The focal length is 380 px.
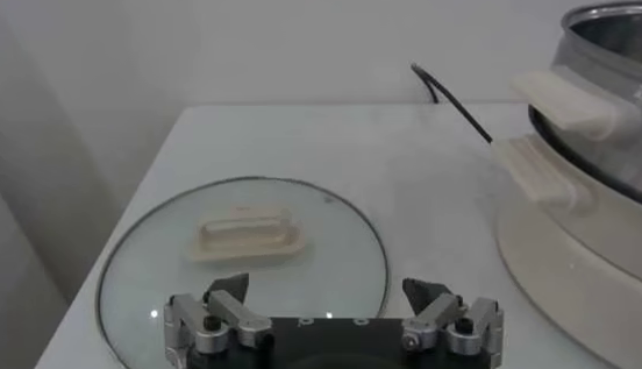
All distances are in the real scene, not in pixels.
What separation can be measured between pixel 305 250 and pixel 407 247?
0.111 meters

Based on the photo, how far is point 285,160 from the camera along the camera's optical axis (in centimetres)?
53.6

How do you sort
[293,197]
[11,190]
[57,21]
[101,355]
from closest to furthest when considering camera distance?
[101,355] < [293,197] < [57,21] < [11,190]

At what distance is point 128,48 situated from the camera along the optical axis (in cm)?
59.8

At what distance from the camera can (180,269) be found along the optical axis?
1.202 feet

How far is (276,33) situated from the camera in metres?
0.603

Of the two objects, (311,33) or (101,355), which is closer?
(101,355)

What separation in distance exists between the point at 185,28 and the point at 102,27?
0.126 m

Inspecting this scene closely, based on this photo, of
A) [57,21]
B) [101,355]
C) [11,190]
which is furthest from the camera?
[11,190]

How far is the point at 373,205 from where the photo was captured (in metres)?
0.465

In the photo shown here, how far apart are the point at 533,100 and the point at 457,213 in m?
0.214

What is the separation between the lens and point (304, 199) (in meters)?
0.453

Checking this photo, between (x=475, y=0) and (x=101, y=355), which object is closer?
(x=101, y=355)

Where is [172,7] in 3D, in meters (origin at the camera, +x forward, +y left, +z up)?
(0.569, 0.224, 0.266)

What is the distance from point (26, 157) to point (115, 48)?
0.297 meters

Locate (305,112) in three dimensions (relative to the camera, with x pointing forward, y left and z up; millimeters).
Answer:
(648, 28, 121)

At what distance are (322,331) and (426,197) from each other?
1.163 ft

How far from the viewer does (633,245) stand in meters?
0.261

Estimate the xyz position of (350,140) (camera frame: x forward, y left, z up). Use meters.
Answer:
(0.581, -0.044, 0.066)

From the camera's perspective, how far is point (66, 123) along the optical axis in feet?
2.165

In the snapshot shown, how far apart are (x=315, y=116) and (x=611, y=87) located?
438 millimetres

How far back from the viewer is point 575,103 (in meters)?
0.247
